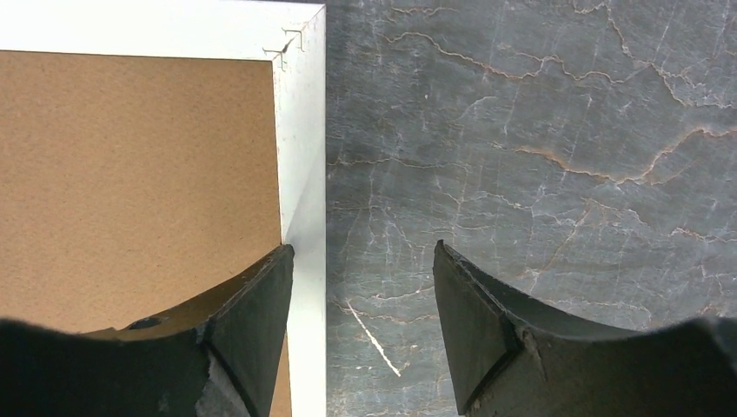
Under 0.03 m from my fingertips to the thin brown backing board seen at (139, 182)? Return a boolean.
False
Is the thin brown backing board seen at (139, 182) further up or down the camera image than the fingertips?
Up
